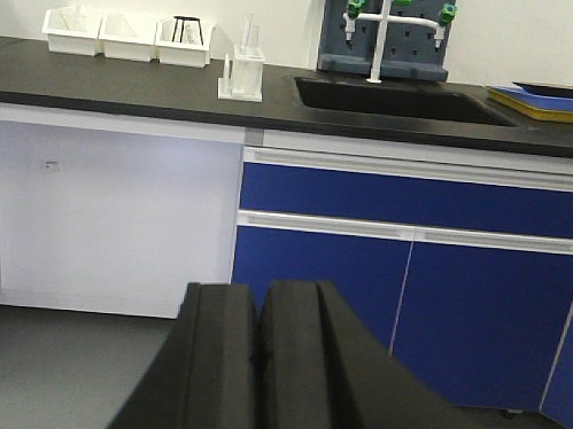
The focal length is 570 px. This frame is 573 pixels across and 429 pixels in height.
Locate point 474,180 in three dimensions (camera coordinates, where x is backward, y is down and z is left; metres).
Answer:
(-1.232, -0.073, -0.396)

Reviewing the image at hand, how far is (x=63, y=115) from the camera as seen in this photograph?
3.644 ft

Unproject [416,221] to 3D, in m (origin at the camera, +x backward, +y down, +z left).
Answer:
(-1.260, 0.015, -0.280)

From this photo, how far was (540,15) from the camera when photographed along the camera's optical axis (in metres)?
1.833

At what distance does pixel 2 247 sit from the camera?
5.263 ft

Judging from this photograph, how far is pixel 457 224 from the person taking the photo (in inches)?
49.93

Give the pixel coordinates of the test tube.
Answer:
[246,31]

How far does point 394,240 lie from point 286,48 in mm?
837

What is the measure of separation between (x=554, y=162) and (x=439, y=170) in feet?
0.781

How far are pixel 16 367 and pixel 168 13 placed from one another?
43.79 inches

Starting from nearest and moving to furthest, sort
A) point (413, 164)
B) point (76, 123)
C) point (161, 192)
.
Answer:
point (76, 123) < point (413, 164) < point (161, 192)

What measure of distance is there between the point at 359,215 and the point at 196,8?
0.935 meters

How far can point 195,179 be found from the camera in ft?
5.110

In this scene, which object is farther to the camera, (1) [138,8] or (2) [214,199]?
(1) [138,8]

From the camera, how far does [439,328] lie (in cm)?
135.7

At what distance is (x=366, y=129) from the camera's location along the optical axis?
115.0 centimetres

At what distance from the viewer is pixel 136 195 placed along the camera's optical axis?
5.139ft

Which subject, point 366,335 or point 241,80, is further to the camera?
point 241,80
